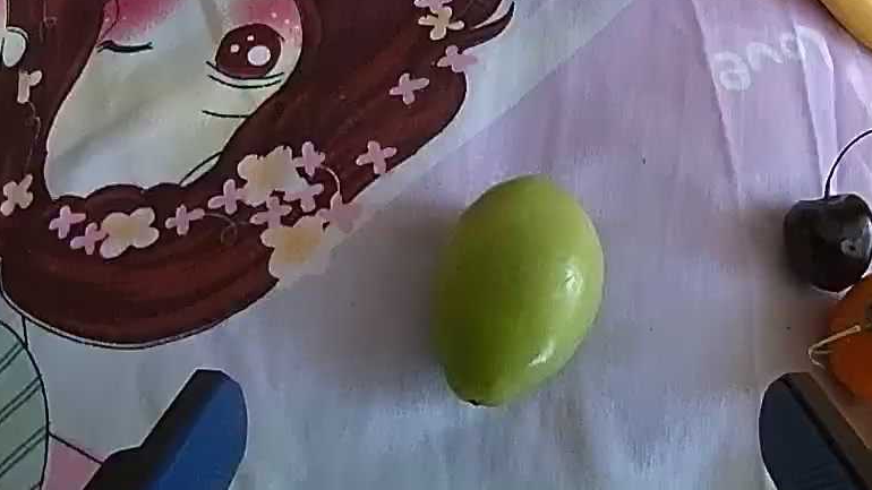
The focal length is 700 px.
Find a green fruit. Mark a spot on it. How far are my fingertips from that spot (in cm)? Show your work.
Where the fingertips would meet: pixel (497, 371), depth ≈ 13.1 cm
Green fruit: pixel (516, 289), depth ≈ 14.7 cm
Ahead = object depth - fingertip depth = 14.7 - 13.1 = 1.6 cm
Right of the fingertips ≈ 0.4 cm
Down from the fingertips ≈ -1.4 cm
Distance = √(ahead² + right² + down²) = √(1.6² + 0.4² + (-1.4)²) = 2.2 cm
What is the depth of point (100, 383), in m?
0.148
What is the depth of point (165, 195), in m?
0.173
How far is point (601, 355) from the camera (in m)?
0.170
